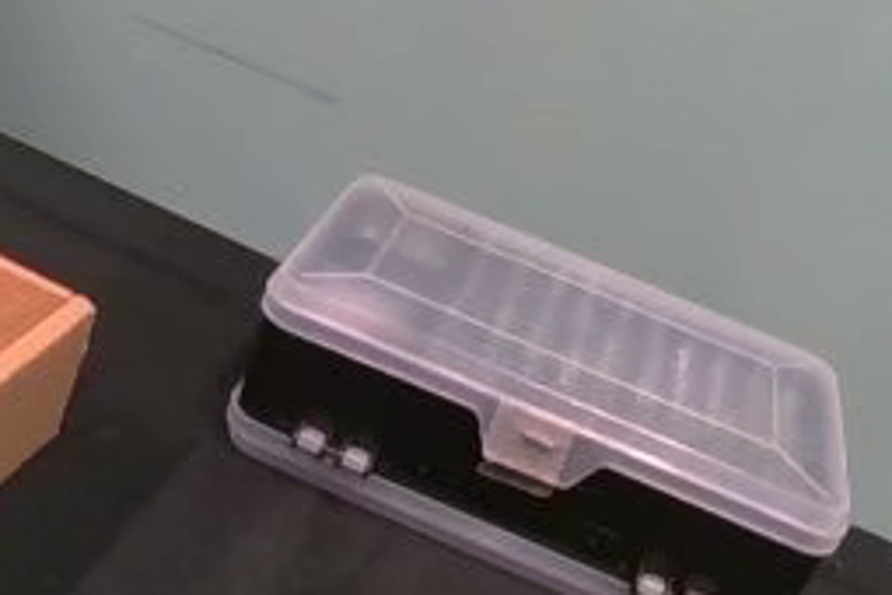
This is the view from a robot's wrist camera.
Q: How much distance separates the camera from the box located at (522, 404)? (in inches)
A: 13.2 inches.
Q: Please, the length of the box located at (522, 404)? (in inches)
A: 5.9 inches.
